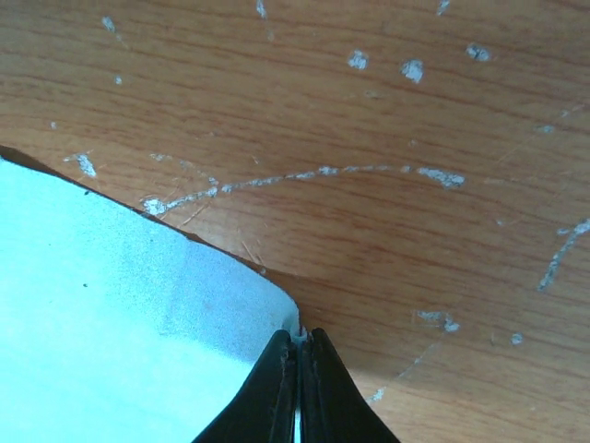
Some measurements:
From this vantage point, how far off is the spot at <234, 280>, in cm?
The camera is 9.8 cm from the spot at <234, 280>.

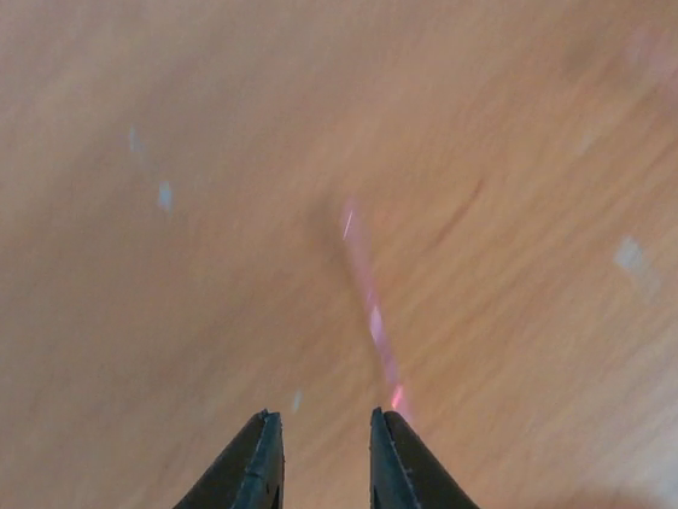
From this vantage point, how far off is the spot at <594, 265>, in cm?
The camera is 16.5 cm from the spot at <594, 265>.

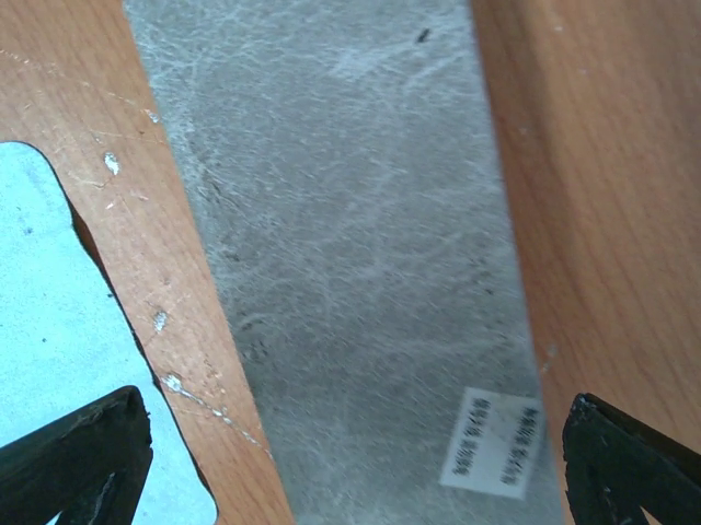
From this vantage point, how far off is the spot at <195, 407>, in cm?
The camera is 13.8 cm from the spot at <195, 407>.

